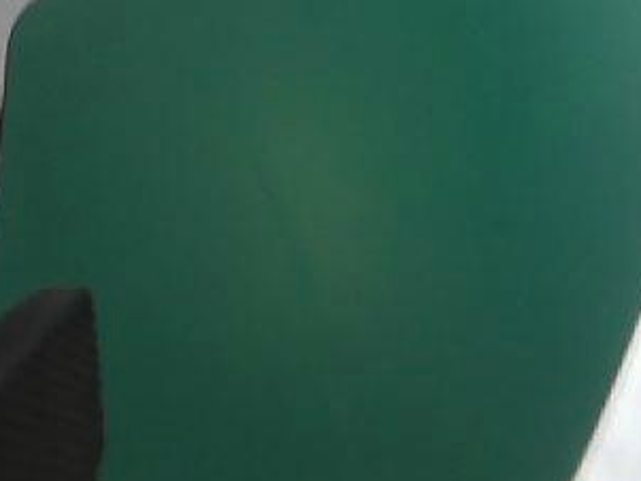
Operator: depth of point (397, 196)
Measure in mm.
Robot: 489mm
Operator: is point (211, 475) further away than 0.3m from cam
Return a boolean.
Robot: true
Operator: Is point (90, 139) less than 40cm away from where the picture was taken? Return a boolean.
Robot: false
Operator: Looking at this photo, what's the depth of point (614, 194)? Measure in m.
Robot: 0.445m
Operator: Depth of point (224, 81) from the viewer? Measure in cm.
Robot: 55.7cm
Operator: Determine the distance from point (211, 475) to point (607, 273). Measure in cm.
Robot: 19.1cm
